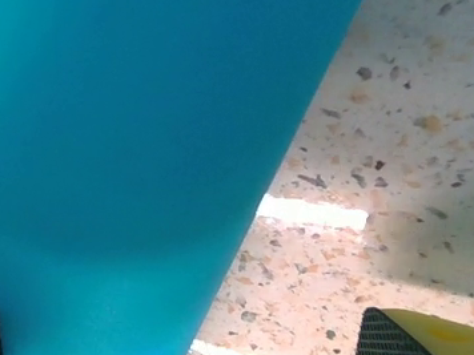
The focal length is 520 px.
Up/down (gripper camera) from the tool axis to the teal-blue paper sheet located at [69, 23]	up
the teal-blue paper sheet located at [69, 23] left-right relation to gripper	left
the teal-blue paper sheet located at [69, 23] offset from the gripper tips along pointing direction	0.4 inches
